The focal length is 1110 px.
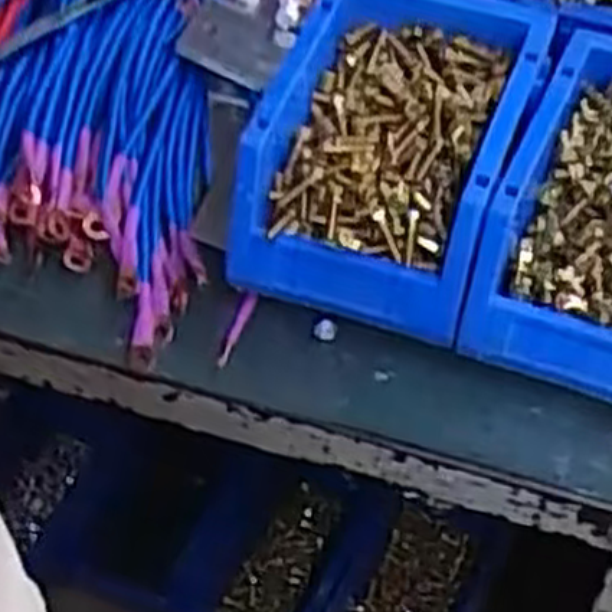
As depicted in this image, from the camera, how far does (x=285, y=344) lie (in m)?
0.507

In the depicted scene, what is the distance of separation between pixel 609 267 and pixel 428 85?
12.0 centimetres

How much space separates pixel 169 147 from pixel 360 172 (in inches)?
4.74

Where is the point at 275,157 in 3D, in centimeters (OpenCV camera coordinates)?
(-1.2, -6.3, 50.6)

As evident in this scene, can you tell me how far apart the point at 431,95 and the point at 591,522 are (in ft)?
0.662

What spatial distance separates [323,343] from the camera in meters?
0.504

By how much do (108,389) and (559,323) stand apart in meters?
0.205

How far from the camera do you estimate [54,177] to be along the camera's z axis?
0.544m

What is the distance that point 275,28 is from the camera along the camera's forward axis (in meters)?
0.600

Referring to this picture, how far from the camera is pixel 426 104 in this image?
0.509m

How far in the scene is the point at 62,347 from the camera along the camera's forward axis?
515 mm

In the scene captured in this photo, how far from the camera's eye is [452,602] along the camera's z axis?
0.795 meters

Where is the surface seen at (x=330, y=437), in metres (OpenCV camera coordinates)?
(0.011, 0.057, 0.485)

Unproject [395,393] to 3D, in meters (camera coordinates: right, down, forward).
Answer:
(0.040, 0.039, 0.493)

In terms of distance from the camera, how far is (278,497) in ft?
2.877

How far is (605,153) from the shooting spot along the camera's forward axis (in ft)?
1.581

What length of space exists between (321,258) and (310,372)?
0.052m

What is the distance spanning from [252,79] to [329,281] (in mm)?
142
